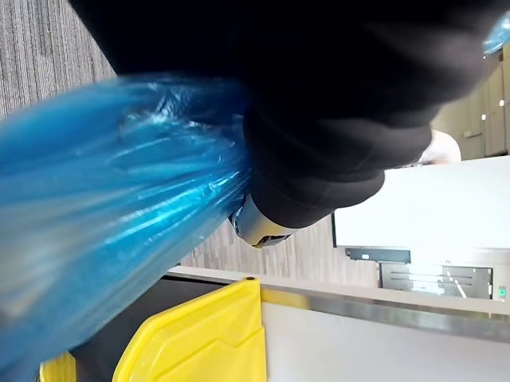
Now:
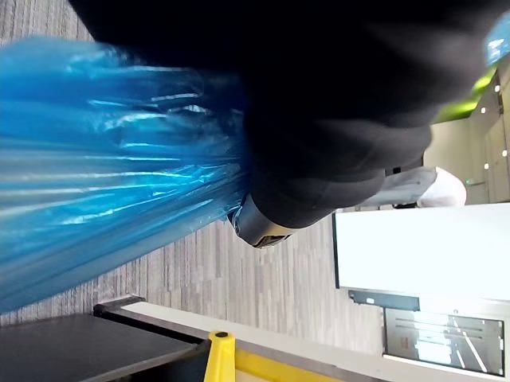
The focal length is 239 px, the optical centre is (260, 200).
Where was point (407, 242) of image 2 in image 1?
[400, 202]
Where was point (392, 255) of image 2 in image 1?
[386, 215]
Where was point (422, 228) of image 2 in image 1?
[414, 189]
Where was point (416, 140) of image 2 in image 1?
on the gripper
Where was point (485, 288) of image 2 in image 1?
[471, 240]
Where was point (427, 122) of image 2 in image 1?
on the gripper
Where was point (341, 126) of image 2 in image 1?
on the gripper
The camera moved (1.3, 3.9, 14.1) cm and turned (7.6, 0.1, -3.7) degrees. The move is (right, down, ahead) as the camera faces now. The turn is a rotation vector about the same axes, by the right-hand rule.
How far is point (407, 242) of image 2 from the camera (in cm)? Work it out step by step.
Same point in image 1: (400, 202)
Lens distortion: small
Corrected for the turn = (400, 202) rotated by (-7.6, -0.1, 3.7) degrees = (400, 243)
Parallax in x = 400 - 407 = -7 px, too small to triangulate
Estimated depth ≈ 231.8 cm
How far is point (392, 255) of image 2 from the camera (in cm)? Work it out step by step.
Same point in image 1: (386, 215)
Lens distortion: small
Corrected for the turn = (386, 215) rotated by (-7.6, -0.1, 3.7) degrees = (386, 256)
Parallax in x = 386 - 392 = -6 px, too small to triangulate
Estimated depth ≈ 235.5 cm
